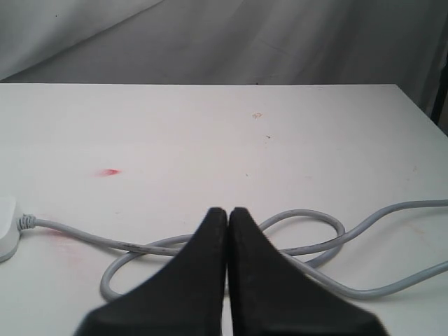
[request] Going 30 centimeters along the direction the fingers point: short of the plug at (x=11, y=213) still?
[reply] No.
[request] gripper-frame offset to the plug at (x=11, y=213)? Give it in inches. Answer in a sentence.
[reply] The fingertips will meet the plug at (x=11, y=213) after a gripper-frame move of 8.2 inches left, 4.2 inches down and 8.1 inches forward.
